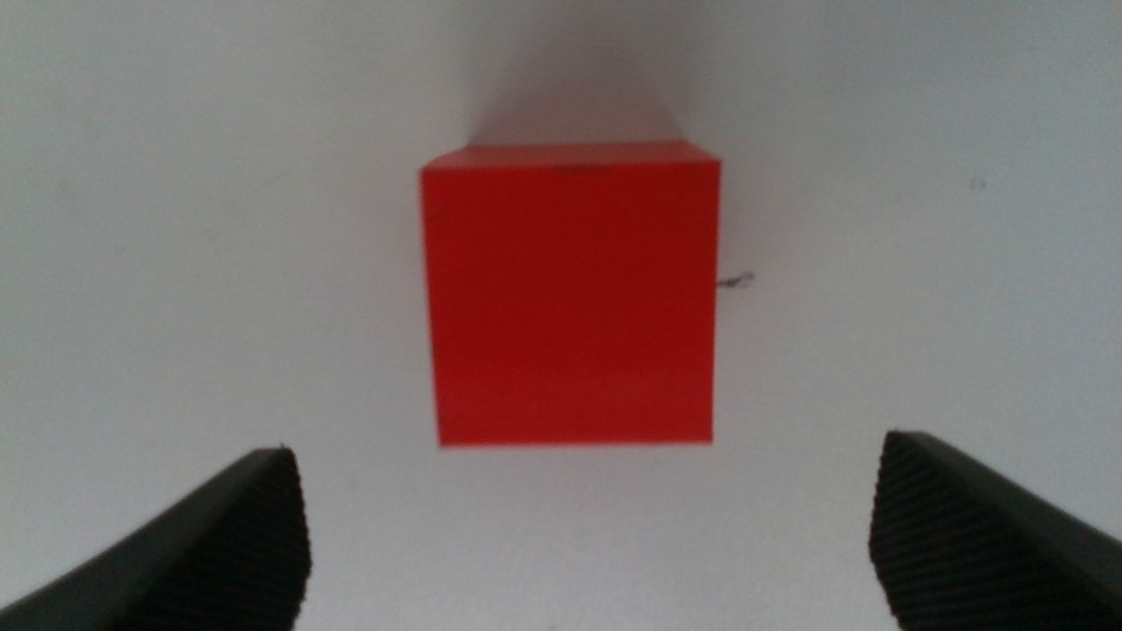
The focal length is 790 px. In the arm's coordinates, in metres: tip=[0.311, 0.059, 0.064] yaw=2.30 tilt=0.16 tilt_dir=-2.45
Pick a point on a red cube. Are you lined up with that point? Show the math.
Red cube: at (570, 300)
Where the gripper would land: (583, 392)
Gap right in the image ~ -0.005 m
Gap up in the image ~ 0.032 m
Image right, in the arm's axes = (cos(yaw), sin(yaw)) = (cos(2.30), sin(2.30)) = (-0.666, 0.746)
Image up, in the arm's axes = (-sin(yaw), cos(yaw)) = (-0.746, -0.666)
Move = gap right * image right + gap up * image up = -0.005 * (-0.666, 0.746) + 0.032 * (-0.746, -0.666) = (-0.021, -0.025) m
Goal = tip + move = (0.311, 0.059) + (-0.021, -0.025) = (0.290, 0.034) m
Length of the move = sqrt((-0.021)**2 + (-0.025)**2) = 0.033 m
Lined up (within 0.02 m)? 0.033 >= 0.02, so no
